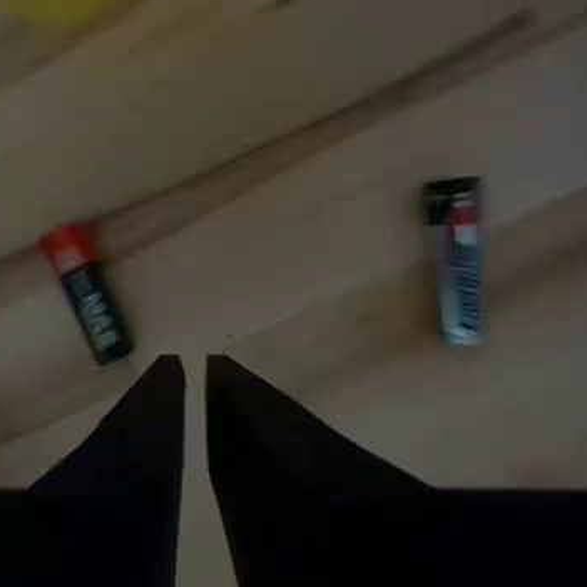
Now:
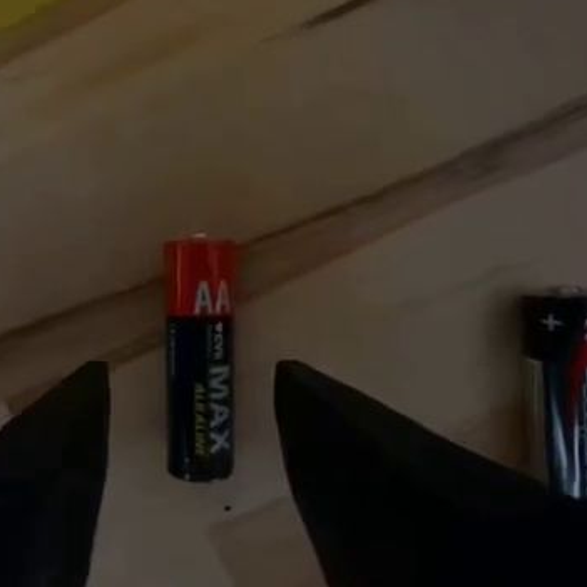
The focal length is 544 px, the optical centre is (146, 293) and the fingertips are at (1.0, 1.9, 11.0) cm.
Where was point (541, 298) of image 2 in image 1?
[435, 182]
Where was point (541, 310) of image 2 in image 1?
[432, 190]
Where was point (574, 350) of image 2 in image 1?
[450, 215]
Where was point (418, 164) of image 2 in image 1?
[354, 96]
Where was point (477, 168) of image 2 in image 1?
[399, 95]
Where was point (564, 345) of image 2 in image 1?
[445, 213]
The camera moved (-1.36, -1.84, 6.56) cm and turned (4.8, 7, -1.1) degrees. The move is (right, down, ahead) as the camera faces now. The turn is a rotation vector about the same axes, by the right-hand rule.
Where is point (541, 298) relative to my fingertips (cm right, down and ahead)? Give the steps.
Same point in image 1: (435, 182)
Lens distortion: small
With the camera's turn undone = (435, 182) rotated by (-4.8, -7, 1.1) degrees = (353, 238)
Shift in x = 353 - 541 = -188 px
Pixels from centre = 353 - 146 = 207 px
Depth = (focal length × move right - pixels from centre × move ahead) / shift = (544 × (-1.36) - 207 × 6.56) / (-188) = (-739.84 - 1357.92) / (-188) = -2097.76 / (-188) = 11.2 cm
Right of the camera ≈ 8.3 cm
Down from the camera ≈ 0.1 cm
Offset = (right, down, depth) - fingertips = (8.3, 0.1, 11.2) - (1.0, 1.9, 11.0) = (7.3, -1.8, 0.2) cm
Would closing now pinch that exact spot? no
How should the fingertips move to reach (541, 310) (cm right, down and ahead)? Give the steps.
Same point in image 1: (432, 190)
Lens distortion: small
With the camera's turn undone = (432, 190) rotated by (-4.8, -7, 1.1) degrees = (351, 245)
Shift in x = 351 - 541 = -190 px
Pixels from centre = 351 - 146 = 205 px
Depth = (focal length × move right - pixels from centre × move ahead) / shift = (544 × (-1.36) - 205 × 6.56) / (-190) = (-739.84 - 1344.8) / (-190) = -2084.64 / (-190) = 11.0 cm
Right of the camera = (x - centre x) × depth / focal length = (541 - 146) × 11.0 / 544 = 8.0 cm
Down from the camera = (y - centre y) × depth / focal length = (310 - 293) × 11.0 / 544 = 0.3 cm
Offset = (right, down, depth) - fingertips = (8.0, 0.3, 11.0) - (1.0, 1.9, 11.0) = (7.0, -1.6, 0.0) cm
Would closing now pinch that exact spot? no
